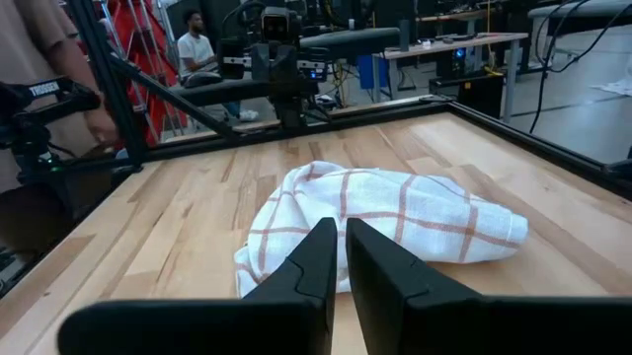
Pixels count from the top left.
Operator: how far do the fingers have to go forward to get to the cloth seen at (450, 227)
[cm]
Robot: 15.2 centimeters
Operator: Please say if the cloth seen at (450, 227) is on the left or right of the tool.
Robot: Right
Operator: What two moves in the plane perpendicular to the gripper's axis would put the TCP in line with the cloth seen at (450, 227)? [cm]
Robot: Right: 11.0 centimeters and down: 8.3 centimeters
